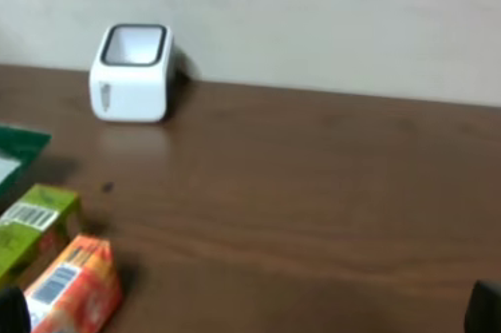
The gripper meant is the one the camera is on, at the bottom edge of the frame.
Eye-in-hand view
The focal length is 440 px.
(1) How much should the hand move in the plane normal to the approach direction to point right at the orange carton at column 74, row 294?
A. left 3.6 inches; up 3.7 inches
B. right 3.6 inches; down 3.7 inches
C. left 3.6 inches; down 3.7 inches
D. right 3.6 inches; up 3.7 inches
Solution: C
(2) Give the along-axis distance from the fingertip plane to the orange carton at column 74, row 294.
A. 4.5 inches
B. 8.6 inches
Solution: A
